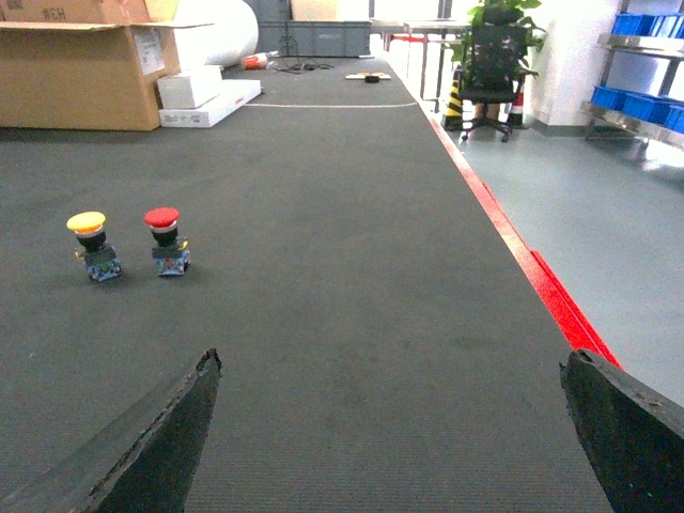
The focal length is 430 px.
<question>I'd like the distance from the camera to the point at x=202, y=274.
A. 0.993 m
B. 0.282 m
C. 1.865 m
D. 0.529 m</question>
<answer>D</answer>
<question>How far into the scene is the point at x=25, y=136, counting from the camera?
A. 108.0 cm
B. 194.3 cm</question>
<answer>A</answer>
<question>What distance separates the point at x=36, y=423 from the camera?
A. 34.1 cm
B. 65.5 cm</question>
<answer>A</answer>
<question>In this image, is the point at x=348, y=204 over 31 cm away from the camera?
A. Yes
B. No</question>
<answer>A</answer>
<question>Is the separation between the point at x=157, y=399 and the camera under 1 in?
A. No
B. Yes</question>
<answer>A</answer>
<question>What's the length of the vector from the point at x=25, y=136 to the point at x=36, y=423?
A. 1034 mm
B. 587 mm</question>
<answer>A</answer>
